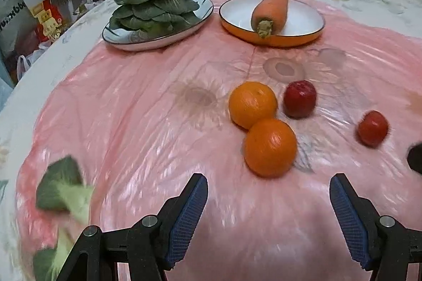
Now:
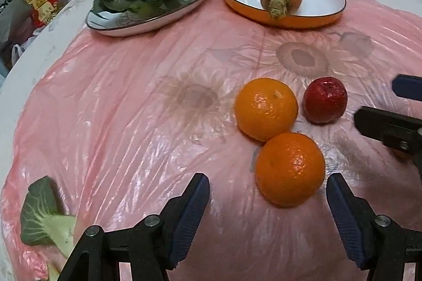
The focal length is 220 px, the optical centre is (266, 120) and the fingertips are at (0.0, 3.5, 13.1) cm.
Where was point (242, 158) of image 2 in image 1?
[234, 142]
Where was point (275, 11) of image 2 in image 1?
[262, 32]
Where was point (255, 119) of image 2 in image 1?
[243, 109]
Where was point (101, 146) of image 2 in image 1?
[121, 131]
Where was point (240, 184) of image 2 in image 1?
[232, 161]
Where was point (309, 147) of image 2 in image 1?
[285, 130]
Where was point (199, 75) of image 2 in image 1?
[201, 81]
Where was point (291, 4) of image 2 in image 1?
[276, 26]
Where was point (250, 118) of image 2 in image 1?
[240, 110]
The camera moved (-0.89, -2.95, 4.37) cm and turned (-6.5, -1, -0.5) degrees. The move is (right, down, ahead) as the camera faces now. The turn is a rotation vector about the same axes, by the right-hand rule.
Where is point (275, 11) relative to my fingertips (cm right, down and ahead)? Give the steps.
Same point in image 1: (262, 32)
Lens distortion: too large to triangulate
Depth by eye: about 19.7 cm
Right of the camera: about 0.9 cm
Down from the camera: about -10.6 cm
From the fingertips = (right, down, depth) - fingertips = (0.9, -10.6, 19.7) - (0.0, 3.5, 13.1) = (0.9, -14.1, 6.6) cm
Between the fingers? no
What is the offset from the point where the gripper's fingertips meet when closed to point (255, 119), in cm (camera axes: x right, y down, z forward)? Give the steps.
Same point in image 1: (243, 109)
Lens distortion: small
Without the rotation = (243, 109) rotated by (6.5, 1, 0.5) degrees = (247, 84)
Shift in y = 84 - 119 = -35 px
Pixels from centre = 84 - 120 = -36 px
Depth = (focal length * move down - pixels from centre * move ahead) / shift = (220 * (-2.95) - (-36) * 4.37) / (-35) = (-649 - (-157.32)) / (-35) = -491.68 / (-35) = 14.0 cm
Right of the camera = (x - centre x) * depth / focal length = (255 - 266) * 14.0 / 220 = -0.7 cm
Down from the camera = (y - centre y) * depth / focal length = (119 - 120) * 14.0 / 220 = -0.1 cm
From the fingertips = (right, down, depth) - fingertips = (-0.7, -0.1, 14.0) - (0.0, 3.5, 13.1) = (-0.7, -3.6, 0.9) cm
Between the fingers? no
